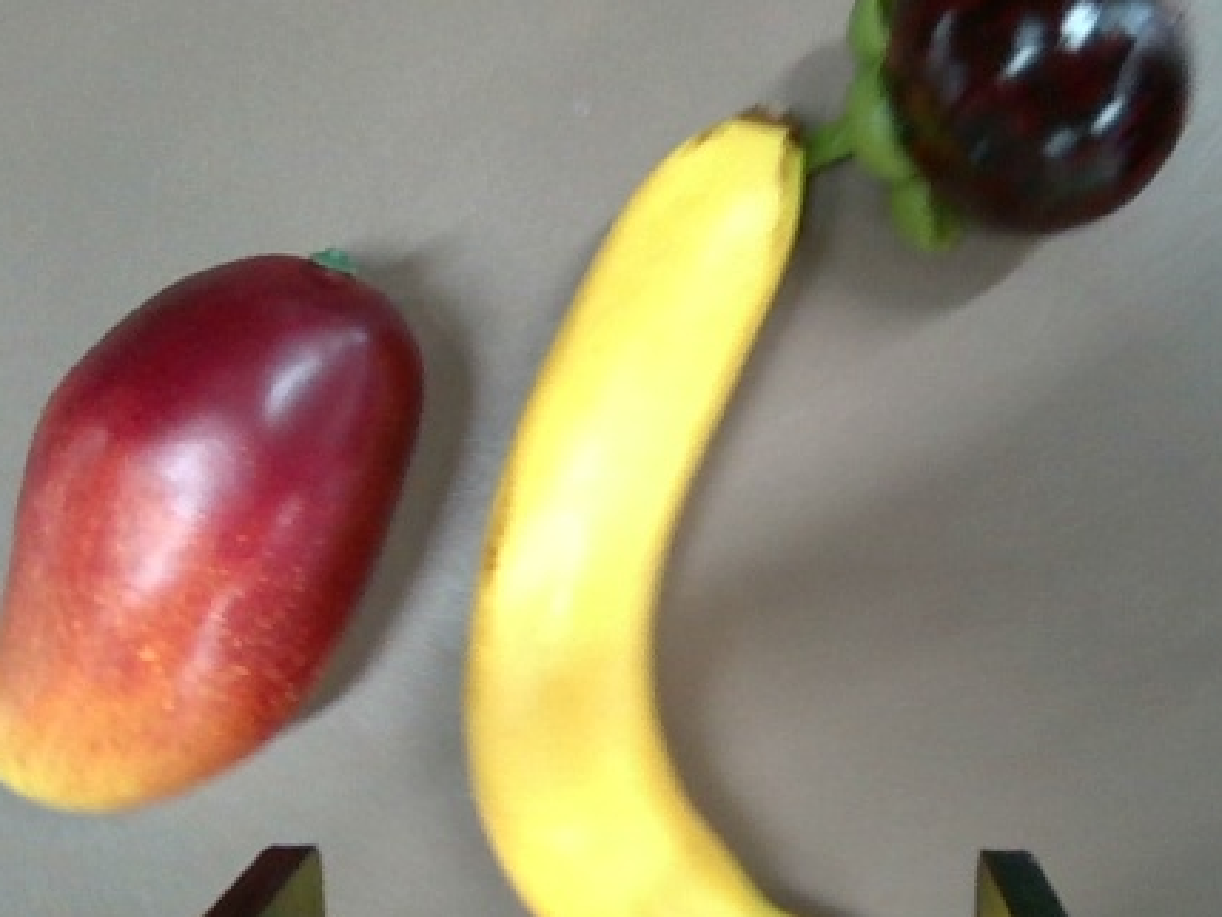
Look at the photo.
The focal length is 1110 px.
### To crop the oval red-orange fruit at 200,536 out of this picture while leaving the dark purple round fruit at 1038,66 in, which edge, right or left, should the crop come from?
Left

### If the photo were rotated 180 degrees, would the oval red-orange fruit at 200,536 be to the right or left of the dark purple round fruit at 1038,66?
Right

